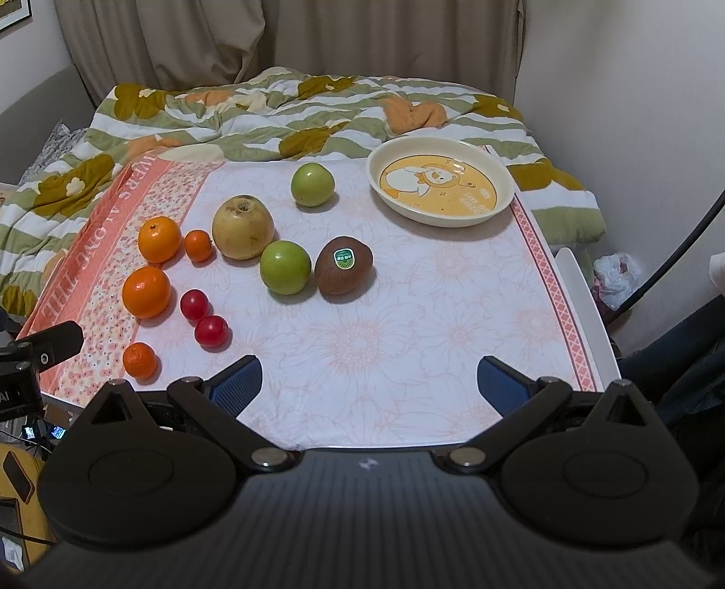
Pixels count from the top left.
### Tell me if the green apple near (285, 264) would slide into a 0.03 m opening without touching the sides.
No.

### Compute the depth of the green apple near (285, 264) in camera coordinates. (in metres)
Roughly 0.311 m from the viewpoint.

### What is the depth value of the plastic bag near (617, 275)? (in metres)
I'd say 0.694 m.

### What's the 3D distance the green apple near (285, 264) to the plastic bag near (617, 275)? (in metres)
I get 0.816 m.

